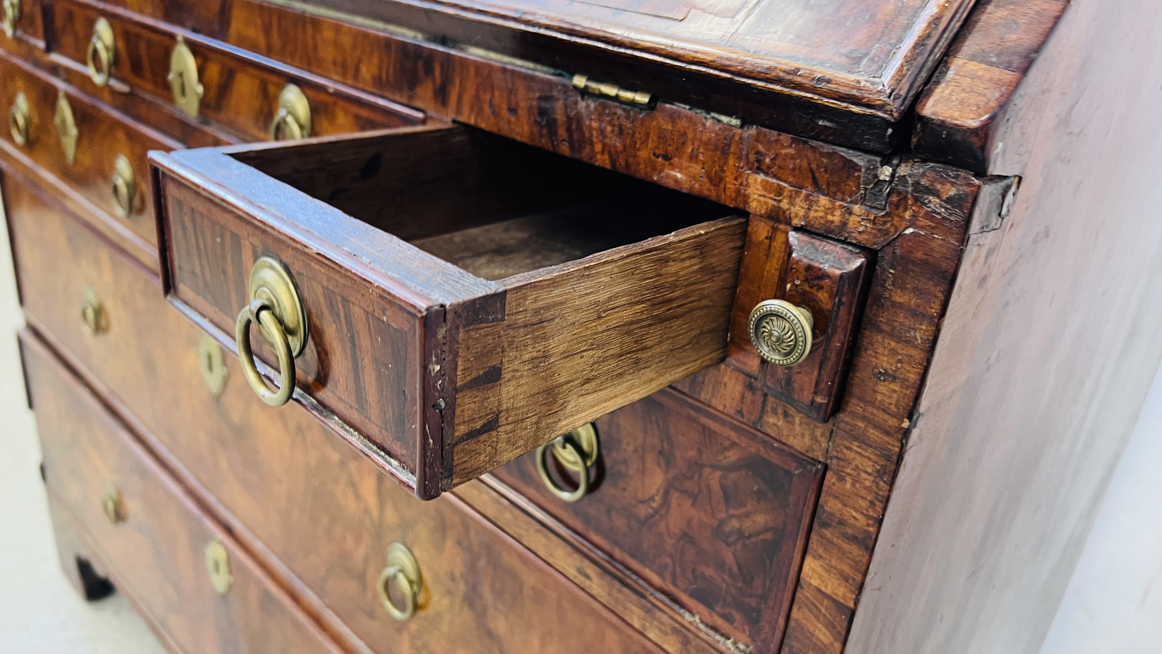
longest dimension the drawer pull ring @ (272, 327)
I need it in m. 0.065 m
